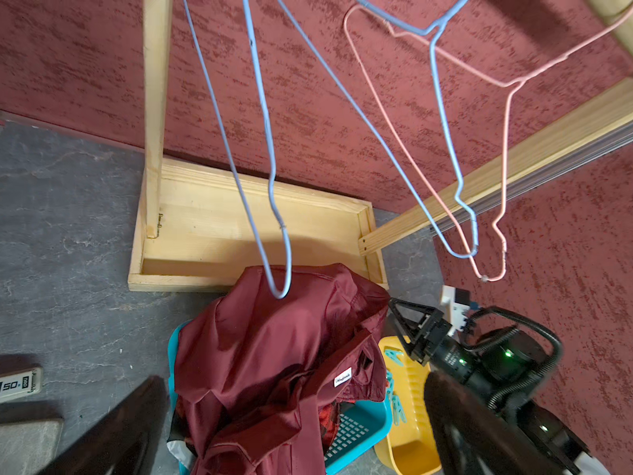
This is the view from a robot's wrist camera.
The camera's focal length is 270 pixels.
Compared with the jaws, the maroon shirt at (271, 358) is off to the left.
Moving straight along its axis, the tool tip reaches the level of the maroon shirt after 200mm.
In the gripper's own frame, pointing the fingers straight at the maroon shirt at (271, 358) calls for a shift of 35mm to the left and 227mm down.
